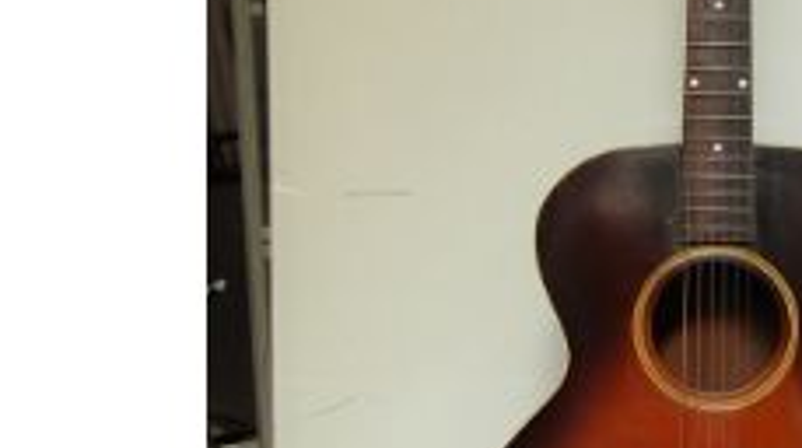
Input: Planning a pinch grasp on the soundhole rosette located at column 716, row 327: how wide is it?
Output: Maybe 0.4 feet.
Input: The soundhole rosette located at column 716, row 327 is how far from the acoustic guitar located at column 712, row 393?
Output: My estimate is 0.2 feet.
